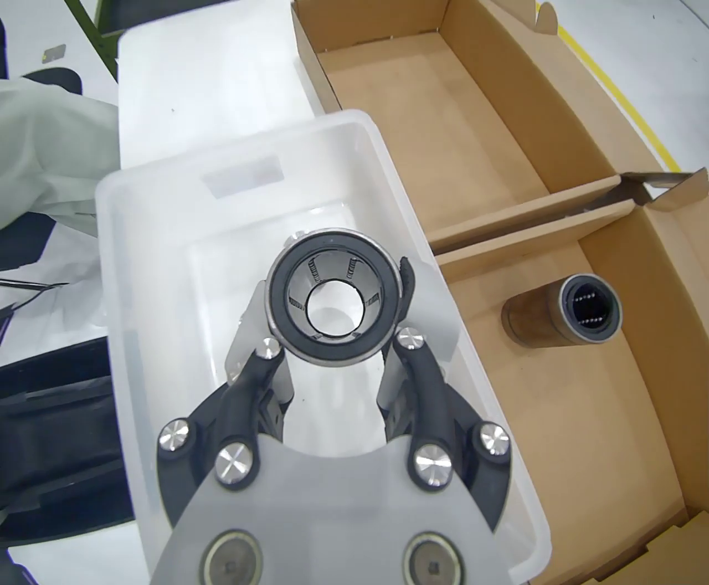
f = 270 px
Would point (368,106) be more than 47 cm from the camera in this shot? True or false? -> False
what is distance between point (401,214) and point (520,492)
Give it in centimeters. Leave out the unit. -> 17
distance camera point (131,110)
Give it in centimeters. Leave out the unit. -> 31
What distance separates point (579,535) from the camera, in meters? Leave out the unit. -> 0.19
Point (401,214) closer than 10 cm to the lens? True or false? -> False
